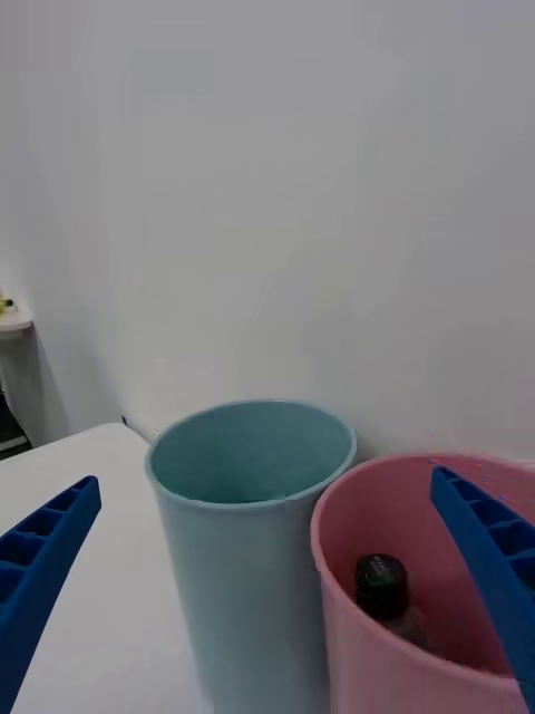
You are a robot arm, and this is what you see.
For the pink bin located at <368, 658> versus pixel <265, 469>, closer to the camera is the pink bin located at <368, 658>.
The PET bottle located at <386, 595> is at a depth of 11.2 inches.
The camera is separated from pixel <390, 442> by 14.5 inches.
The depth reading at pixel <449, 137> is 10.5 inches.
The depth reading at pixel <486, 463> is 11.6 inches.
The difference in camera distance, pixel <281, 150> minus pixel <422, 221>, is 3.3 inches.
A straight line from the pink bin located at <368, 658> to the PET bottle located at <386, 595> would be 3.6 inches long.
